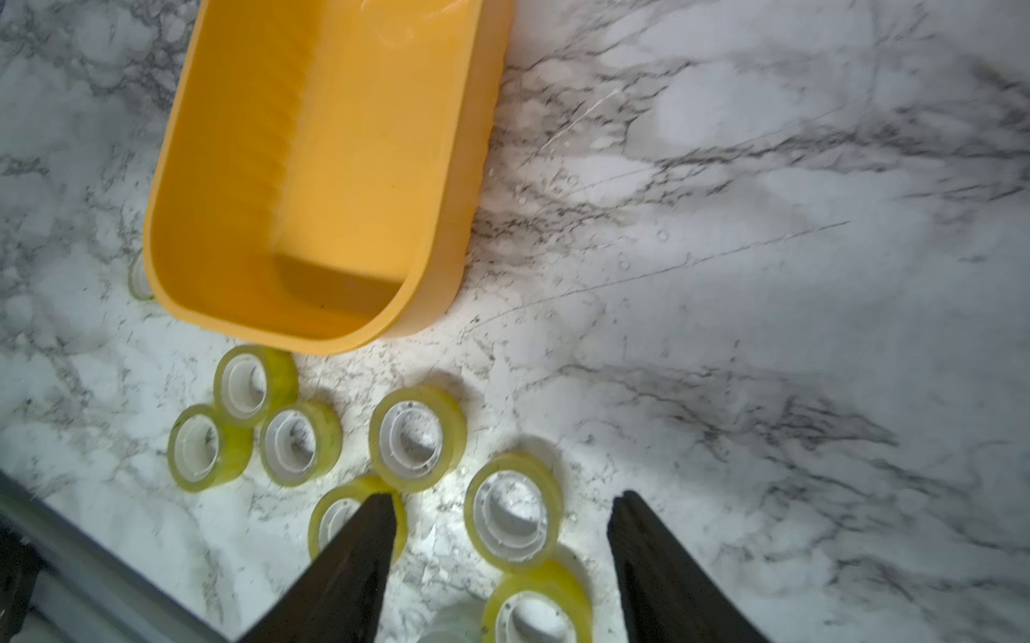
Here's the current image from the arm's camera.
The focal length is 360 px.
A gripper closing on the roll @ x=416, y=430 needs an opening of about 5.2 centimetres.
